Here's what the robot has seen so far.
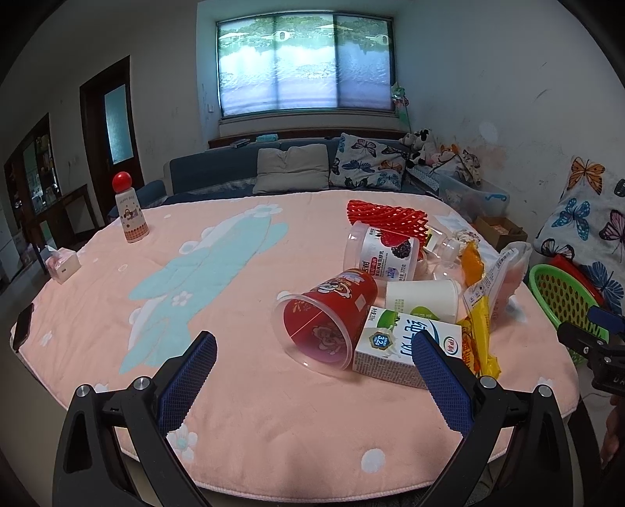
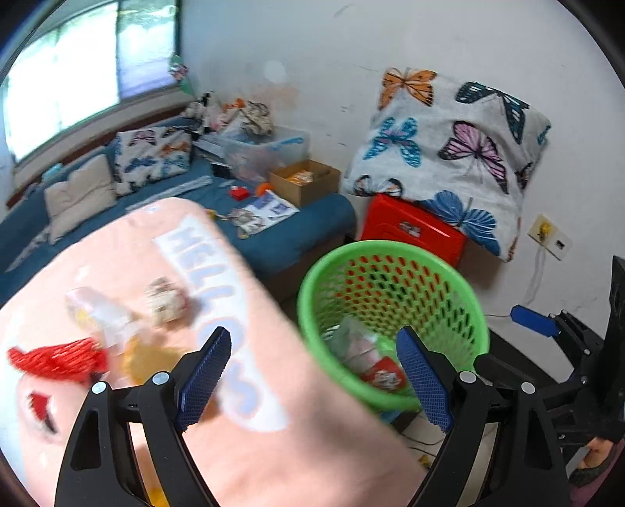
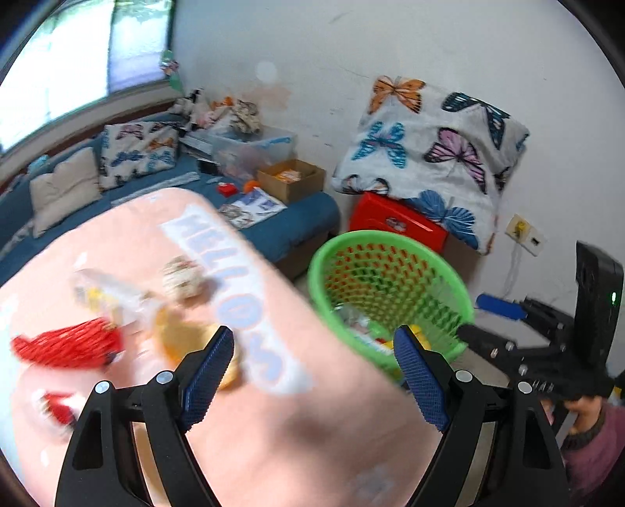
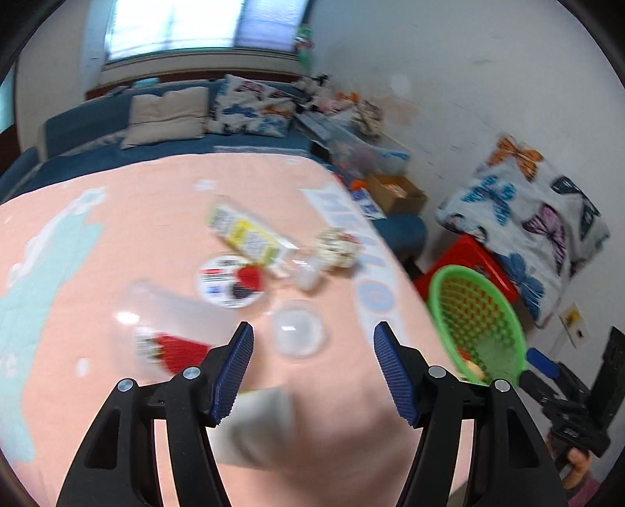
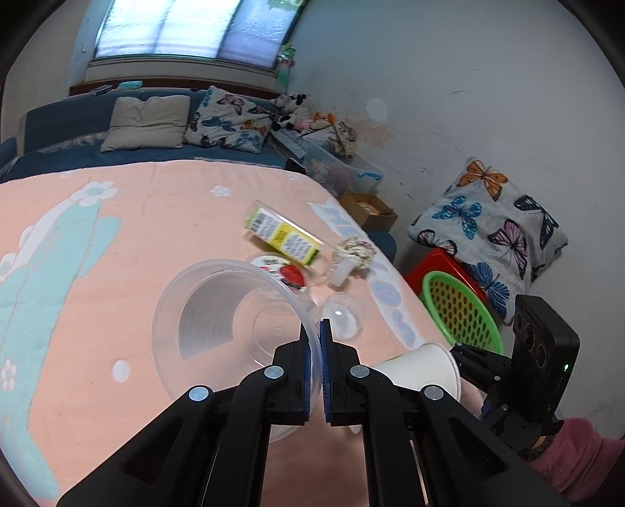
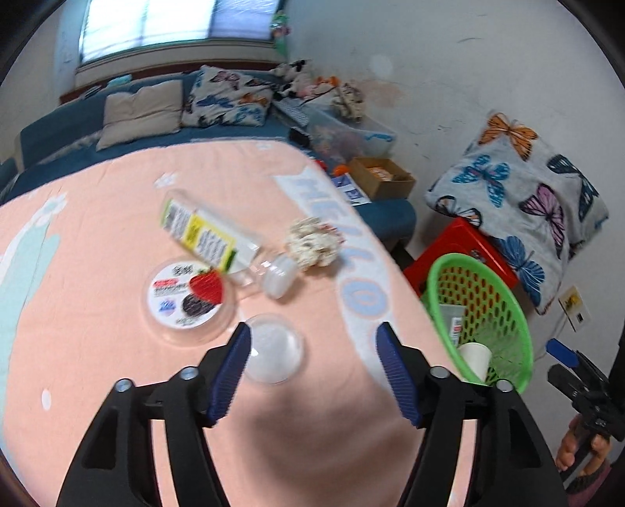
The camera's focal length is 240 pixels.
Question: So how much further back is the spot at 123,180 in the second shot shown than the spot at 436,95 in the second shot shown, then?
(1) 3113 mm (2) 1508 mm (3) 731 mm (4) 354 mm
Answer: 3

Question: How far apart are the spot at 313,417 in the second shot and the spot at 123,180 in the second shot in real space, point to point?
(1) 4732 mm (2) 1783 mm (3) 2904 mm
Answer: 2

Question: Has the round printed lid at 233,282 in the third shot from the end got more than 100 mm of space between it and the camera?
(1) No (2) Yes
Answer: 2

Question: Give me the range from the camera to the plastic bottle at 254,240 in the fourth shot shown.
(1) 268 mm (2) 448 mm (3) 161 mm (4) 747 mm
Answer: 1

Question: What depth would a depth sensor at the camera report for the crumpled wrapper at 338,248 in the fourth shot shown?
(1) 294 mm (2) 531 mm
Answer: 1

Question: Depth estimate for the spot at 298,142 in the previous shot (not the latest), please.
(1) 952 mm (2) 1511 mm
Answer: 2

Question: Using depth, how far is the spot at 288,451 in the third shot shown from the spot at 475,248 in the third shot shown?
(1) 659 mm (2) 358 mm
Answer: 1

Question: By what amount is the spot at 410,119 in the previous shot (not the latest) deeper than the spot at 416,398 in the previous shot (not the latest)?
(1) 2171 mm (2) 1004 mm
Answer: 2

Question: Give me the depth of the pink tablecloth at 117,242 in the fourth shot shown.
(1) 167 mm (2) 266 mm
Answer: 2

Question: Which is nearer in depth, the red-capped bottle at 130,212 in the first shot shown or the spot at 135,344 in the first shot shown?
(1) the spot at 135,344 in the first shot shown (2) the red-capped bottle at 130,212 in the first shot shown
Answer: 1

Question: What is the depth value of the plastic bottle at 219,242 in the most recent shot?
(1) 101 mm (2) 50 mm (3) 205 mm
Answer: 3

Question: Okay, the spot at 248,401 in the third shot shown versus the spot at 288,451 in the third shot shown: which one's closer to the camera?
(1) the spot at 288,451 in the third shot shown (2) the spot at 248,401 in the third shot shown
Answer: 1

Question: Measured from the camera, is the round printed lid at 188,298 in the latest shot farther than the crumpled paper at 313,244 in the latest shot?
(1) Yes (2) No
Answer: 2

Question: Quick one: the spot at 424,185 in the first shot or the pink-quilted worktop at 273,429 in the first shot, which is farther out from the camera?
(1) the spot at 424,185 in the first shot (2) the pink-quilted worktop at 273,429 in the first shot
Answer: 1

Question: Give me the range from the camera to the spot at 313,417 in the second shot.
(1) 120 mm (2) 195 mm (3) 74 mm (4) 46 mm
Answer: 2

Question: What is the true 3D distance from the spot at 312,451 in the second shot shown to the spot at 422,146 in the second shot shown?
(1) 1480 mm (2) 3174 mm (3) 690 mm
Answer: 3

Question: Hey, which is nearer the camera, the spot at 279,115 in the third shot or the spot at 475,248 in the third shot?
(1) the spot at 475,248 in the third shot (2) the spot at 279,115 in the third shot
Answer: 1

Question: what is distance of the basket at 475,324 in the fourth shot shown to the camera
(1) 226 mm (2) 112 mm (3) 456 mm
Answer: 3

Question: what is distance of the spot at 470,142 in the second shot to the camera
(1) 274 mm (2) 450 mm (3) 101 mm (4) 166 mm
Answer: 2

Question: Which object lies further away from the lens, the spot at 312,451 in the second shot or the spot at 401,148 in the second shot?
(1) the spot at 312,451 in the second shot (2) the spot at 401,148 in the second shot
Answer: 2

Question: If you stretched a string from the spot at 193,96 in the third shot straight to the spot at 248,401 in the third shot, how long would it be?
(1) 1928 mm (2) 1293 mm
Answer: 1

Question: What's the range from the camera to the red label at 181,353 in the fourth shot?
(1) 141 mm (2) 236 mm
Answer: 1

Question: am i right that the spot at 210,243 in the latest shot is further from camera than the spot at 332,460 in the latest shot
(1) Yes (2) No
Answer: 1

